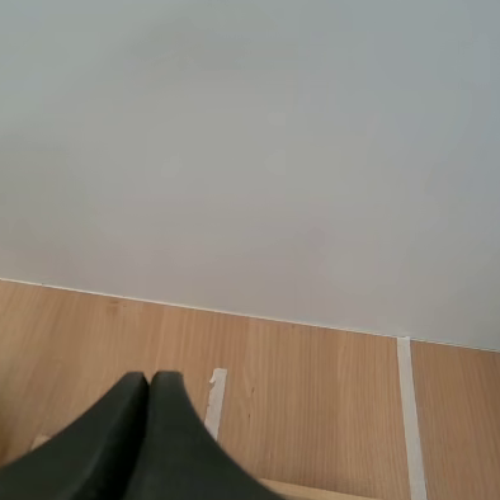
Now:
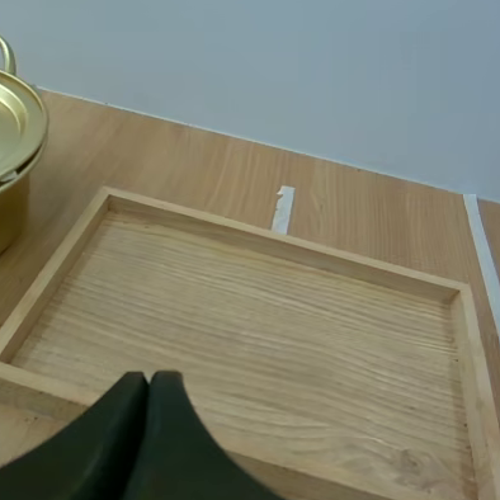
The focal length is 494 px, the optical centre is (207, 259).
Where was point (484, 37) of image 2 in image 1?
[385, 237]
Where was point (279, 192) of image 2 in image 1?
[212, 378]
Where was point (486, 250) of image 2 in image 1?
[413, 416]
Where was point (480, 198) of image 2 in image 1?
[413, 340]
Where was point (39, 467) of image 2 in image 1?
on the gripper
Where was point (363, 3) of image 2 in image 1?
[261, 216]
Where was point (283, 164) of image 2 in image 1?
[217, 335]
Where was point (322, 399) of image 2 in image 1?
out of view
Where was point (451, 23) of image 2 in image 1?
[350, 228]
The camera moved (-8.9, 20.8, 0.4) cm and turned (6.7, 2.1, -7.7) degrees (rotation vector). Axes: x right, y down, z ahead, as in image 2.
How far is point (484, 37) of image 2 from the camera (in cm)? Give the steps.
Match in image 1: (385, 237)
Lens distortion: small
With the camera's turn undone = (385, 237) rotated by (-6.7, -2.1, 7.7) degrees = (363, 317)
Disparity in y = 317 − 37 = 280 px
Pixels from centre = 317 − 259 = 58 px
Depth = (focal length × move down − pixels from centre × move ahead) / disparity = (494 × 20.8 − 58 × 0.4) / 280 = (10275.2 − 23.2) / 280 = 10252 / 280 = 36.6 cm
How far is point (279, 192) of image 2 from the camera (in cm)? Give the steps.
Match in image 1: (212, 378)
Lens distortion: small
With the camera's turn undone = (212, 378) rotated by (-6.7, -2.1, 7.7) degrees = (173, 439)
Disparity in y = 439 − 192 = 247 px
Pixels from centre = 439 − 259 = 180 px
Depth = (focal length × move down − pixels from centre × move ahead) / disparity = (494 × 20.8 − 180 × 0.4) / 247 = (10275.2 − 72) / 247 = 10203.2 / 247 = 41.3 cm
